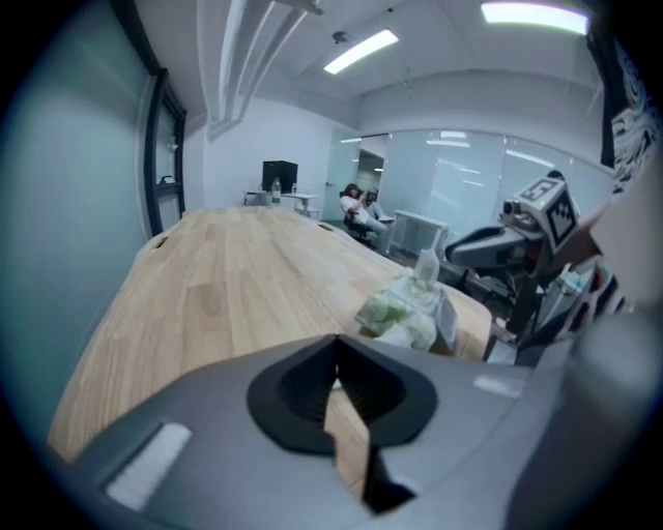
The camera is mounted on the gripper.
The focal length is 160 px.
From the spot at pixel (452, 229) to the pack near (403, 310) it is 2.9 m.
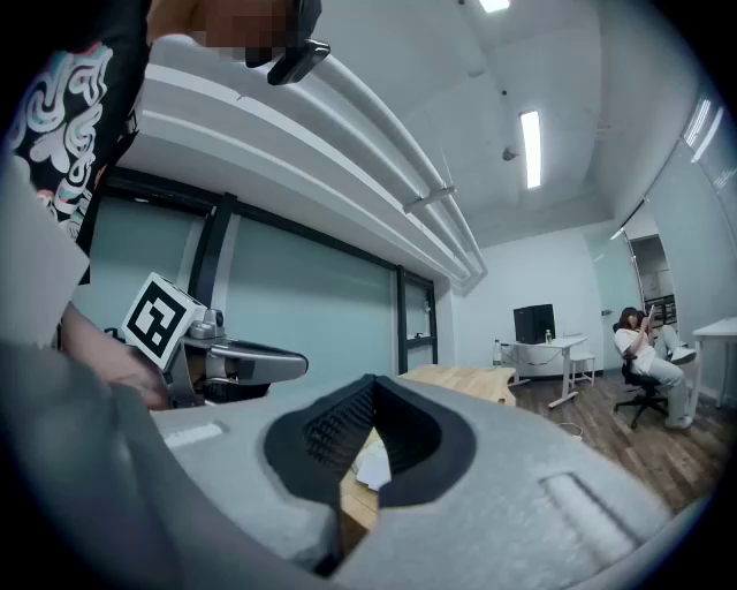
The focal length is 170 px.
From the spot at pixel (489, 157) to the spot at pixel (487, 248) it is 1.7 m.
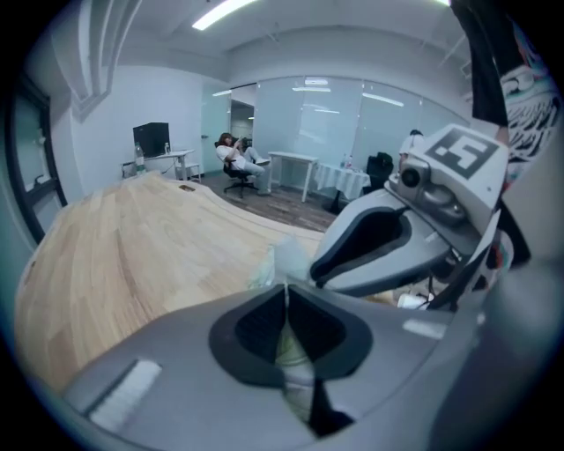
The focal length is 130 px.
From the spot at pixel (180, 171) to the office chair near (239, 173) it is 1.5 m.
